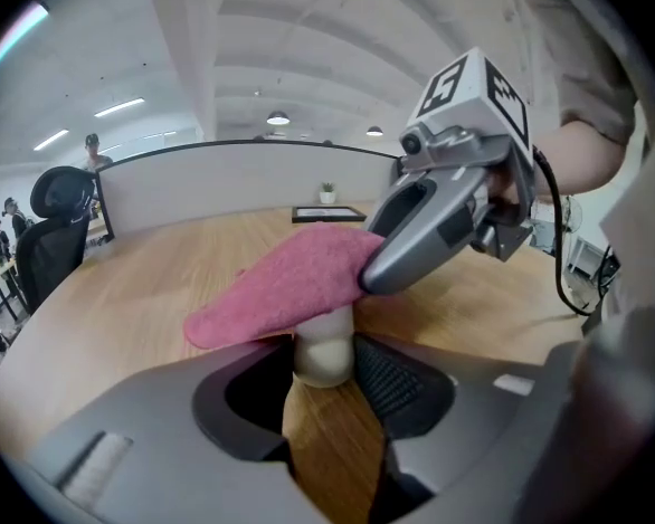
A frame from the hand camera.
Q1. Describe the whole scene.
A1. A grey gripper in the foreground is at a pale, rounded object on a wooden table, while a second grey gripper with a black-and-white marker cube is at a pink, fuzzy cloth-like item. Behind the table are a low partition, a small potted plant and a dark-framed flat item. The room around it is a bright, white-ceilinged space with lights, a black chair and people in the background.

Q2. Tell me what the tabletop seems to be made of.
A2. The tabletop seems to be made of light-coloured wood or a wood-grain laminate.

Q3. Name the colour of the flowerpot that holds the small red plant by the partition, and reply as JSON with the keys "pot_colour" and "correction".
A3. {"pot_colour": "white", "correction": "The small plant by the partition is green, not red."}

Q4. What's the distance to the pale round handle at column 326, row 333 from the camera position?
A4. 99 mm.

